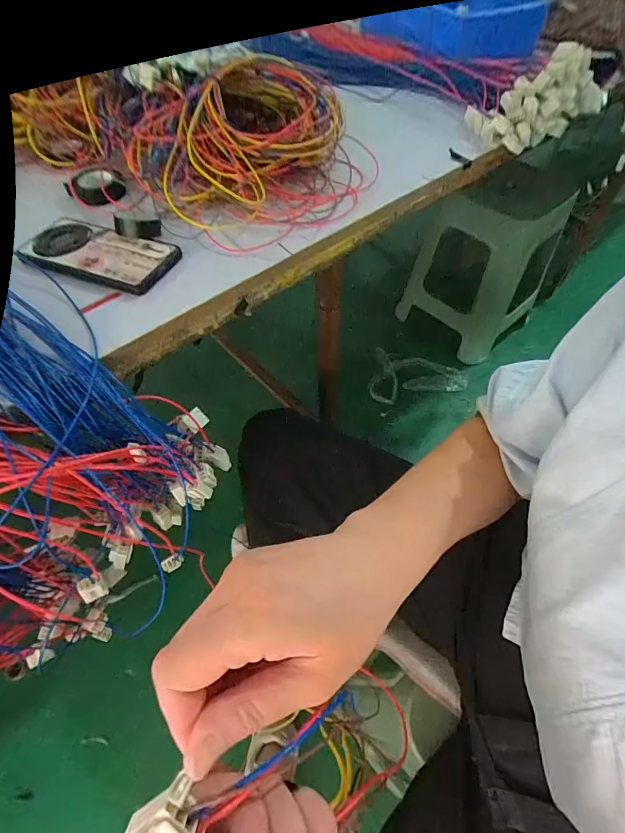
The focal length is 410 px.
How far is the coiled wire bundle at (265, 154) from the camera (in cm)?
51.1
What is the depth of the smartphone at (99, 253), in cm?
43.0
